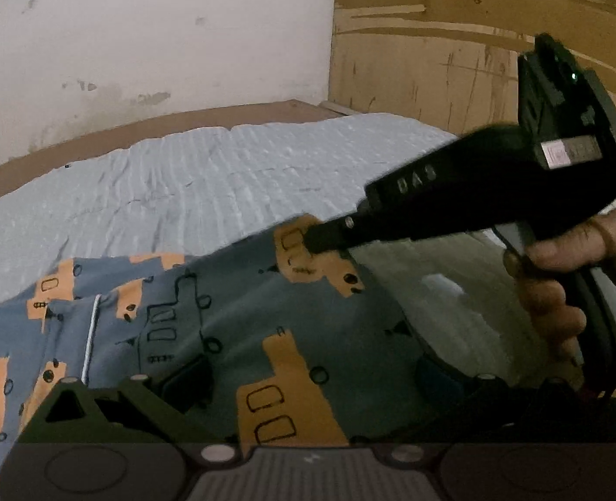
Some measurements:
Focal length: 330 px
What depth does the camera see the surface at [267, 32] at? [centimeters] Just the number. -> 119.8
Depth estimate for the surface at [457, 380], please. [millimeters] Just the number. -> 97
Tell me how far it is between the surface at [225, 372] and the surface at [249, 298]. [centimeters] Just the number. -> 4.9
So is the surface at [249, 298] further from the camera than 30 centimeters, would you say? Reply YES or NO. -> NO
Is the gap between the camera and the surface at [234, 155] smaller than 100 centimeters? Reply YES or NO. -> YES
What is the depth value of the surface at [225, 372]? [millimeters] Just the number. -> 139
